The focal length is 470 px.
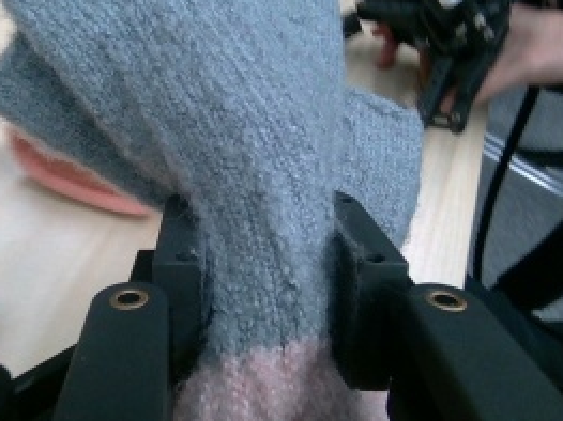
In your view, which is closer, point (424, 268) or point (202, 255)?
point (202, 255)

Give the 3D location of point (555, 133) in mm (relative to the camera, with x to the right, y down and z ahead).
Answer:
(856, -245, 1583)

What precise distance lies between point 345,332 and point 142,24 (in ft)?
0.224

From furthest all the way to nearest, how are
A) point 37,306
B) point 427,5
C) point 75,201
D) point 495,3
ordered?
point 427,5
point 495,3
point 75,201
point 37,306

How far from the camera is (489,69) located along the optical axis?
0.343 meters

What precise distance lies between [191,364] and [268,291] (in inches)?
0.74

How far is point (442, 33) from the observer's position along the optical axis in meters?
0.344

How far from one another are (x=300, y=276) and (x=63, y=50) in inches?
2.48

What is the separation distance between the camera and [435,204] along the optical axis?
36.9cm

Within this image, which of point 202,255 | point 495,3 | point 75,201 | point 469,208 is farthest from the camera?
point 469,208

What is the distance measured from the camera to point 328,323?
0.285 ft

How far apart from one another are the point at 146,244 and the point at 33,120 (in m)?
0.176

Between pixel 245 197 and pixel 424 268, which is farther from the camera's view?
pixel 424 268

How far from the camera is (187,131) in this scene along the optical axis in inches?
3.37

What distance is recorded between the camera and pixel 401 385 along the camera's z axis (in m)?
0.078

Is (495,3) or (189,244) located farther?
(495,3)

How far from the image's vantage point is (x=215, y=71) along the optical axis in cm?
8.6

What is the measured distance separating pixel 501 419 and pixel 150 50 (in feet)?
0.256

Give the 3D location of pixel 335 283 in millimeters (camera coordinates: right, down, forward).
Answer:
(10, 14, 89)

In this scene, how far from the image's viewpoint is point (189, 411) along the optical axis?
81 millimetres

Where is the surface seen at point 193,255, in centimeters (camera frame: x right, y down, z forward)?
(-1.5, 0.8, 7.9)

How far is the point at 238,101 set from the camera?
0.086m
